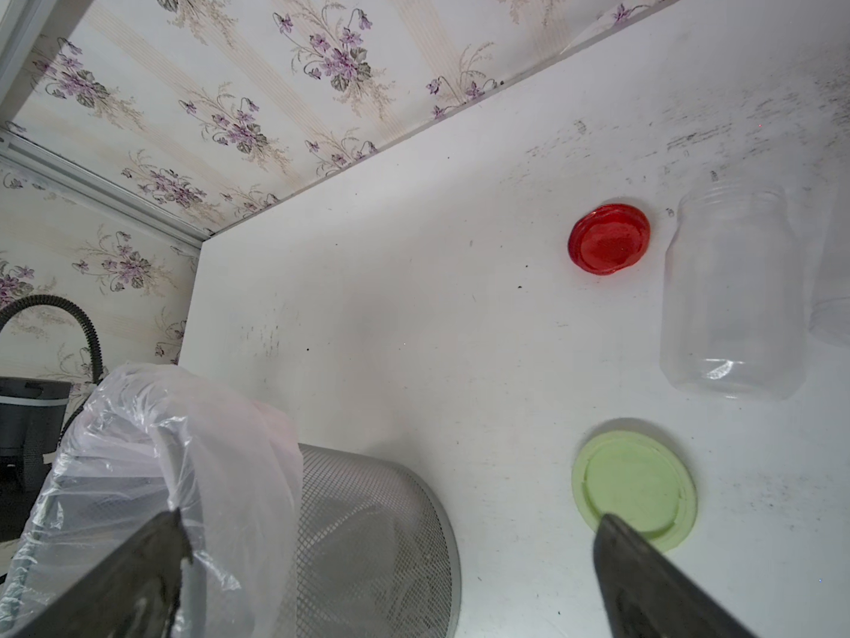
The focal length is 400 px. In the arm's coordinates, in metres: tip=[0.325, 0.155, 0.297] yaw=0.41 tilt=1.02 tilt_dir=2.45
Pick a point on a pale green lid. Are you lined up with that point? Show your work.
Pale green lid: pixel (630, 478)
Where the gripper would land if it went straight down: (611, 508)
Error right in the picture: about 0.017 m
Error up in the picture: about 0.020 m
Picture right, in the arm's axes = (cos(yaw), sin(yaw)) = (cos(0.41), sin(0.41)) = (0.917, 0.399)
Picture up, in the arm's axes = (-sin(yaw), cos(yaw)) = (-0.399, 0.917)
Move = error right * picture right + error up * picture up = 0.017 * (0.917, 0.399) + 0.020 * (-0.399, 0.917) = (0.008, 0.025) m
Target = tip + move = (0.325, 0.155) + (0.008, 0.025) = (0.333, 0.180) m
Distance to move = sqrt(0.008^2 + 0.025^2) = 0.026 m
Lined up (within 0.02 m)? 0.026 >= 0.02, so no
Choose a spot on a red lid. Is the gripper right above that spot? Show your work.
Red lid: pixel (611, 232)
Where the gripper would land if it went straight down: (611, 508)
Error right in the picture: about 0.041 m
Error up in the picture: about 0.213 m
Picture right, in the arm's axes = (cos(yaw), sin(yaw)) = (cos(0.41), sin(0.41)) = (0.917, 0.399)
Picture up, in the arm's axes = (-sin(yaw), cos(yaw)) = (-0.399, 0.917)
Move = error right * picture right + error up * picture up = 0.041 * (0.917, 0.399) + 0.213 * (-0.399, 0.917) = (-0.047, 0.212) m
Target = tip + move = (0.325, 0.155) + (-0.047, 0.212) = (0.278, 0.367) m
Distance to move = sqrt((-0.047)^2 + 0.212^2) = 0.217 m
Lined up (within 0.02 m)? 0.217 >= 0.02, so no
